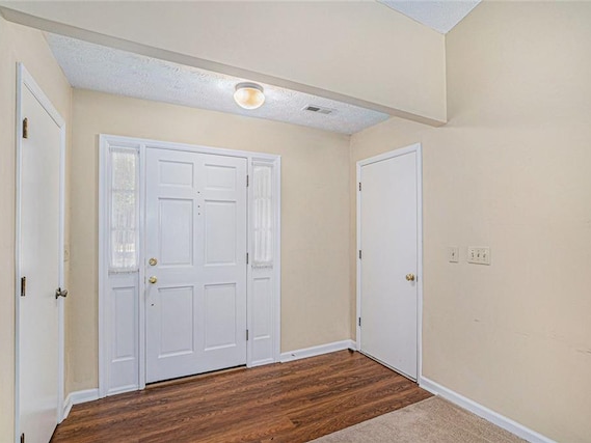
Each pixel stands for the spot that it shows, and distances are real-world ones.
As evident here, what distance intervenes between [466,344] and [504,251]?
2.55ft

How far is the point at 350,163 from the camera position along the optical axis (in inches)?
146

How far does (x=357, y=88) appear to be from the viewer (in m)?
2.02

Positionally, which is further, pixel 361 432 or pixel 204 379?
pixel 204 379

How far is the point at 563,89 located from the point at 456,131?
70 centimetres

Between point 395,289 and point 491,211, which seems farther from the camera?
point 395,289

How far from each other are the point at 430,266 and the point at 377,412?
1220mm

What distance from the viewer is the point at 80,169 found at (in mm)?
2566

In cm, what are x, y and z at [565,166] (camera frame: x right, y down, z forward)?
(157, -32, 176)

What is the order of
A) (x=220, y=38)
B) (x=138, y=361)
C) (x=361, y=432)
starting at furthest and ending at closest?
(x=138, y=361)
(x=361, y=432)
(x=220, y=38)

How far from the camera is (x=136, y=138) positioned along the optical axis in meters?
2.74

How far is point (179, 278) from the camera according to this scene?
2.88 metres

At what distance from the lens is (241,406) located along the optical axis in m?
2.42

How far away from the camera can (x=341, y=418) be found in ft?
7.31

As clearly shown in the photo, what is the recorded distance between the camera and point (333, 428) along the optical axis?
2.11 metres

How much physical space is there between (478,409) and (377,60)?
101 inches

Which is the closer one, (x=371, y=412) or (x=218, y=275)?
(x=371, y=412)

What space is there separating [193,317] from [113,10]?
2.38 metres

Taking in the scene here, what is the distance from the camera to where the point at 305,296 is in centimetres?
345

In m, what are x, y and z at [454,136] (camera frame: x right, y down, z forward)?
(1.26, -0.67, 2.42)

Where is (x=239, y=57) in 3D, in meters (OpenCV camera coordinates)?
(-0.30, -0.87, 1.67)

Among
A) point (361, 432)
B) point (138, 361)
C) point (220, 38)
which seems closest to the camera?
point (220, 38)

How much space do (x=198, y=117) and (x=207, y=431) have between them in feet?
8.43
